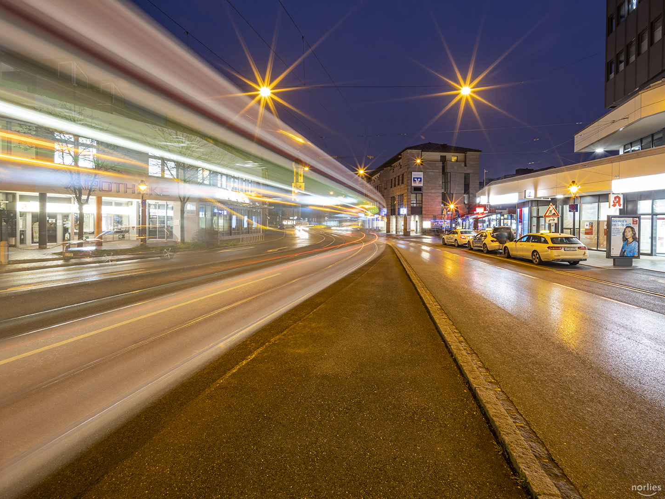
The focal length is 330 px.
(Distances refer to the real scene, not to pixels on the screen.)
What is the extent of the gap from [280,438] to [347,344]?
8.24 ft

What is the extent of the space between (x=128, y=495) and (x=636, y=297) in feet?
38.4

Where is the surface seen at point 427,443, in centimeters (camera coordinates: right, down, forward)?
(82, 166, 284)

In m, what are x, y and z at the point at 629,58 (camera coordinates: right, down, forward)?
(22.04, -14.14, 24.43)

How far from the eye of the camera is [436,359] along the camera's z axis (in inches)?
186

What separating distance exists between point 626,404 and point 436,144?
225 feet

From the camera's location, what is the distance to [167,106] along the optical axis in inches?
1035

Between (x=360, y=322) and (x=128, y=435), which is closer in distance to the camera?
(x=128, y=435)

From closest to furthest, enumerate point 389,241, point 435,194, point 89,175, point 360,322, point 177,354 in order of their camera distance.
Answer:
1. point 177,354
2. point 360,322
3. point 89,175
4. point 389,241
5. point 435,194

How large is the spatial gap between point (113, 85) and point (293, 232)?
161 feet

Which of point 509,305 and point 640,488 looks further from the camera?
point 509,305

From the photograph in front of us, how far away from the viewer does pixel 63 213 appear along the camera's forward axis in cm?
2442

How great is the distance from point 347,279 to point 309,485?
9.62m

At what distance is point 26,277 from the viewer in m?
12.0

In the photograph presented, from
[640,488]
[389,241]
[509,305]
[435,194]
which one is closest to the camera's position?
[640,488]

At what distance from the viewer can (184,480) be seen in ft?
7.93

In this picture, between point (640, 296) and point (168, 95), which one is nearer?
point (640, 296)

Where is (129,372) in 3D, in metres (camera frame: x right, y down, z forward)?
(-2.61, 1.58, 4.31)

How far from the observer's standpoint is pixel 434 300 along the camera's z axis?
26.8 feet

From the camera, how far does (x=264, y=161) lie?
43438mm

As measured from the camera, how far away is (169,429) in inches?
121

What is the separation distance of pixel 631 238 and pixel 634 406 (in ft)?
54.5

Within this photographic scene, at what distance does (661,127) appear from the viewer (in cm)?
1994
